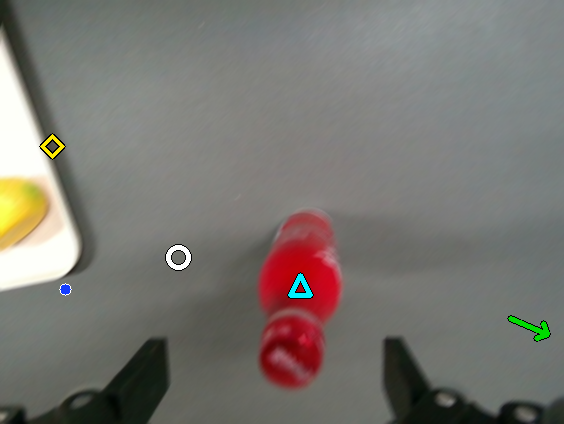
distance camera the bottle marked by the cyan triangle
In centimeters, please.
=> 19.0cm
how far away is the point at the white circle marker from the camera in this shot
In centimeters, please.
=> 33.3cm
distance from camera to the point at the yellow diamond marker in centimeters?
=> 31.9cm
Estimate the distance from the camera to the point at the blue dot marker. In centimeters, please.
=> 34.6cm
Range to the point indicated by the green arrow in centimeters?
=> 32.7cm
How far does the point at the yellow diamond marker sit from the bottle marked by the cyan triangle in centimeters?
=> 26.0cm
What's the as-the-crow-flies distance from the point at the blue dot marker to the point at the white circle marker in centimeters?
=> 11.4cm
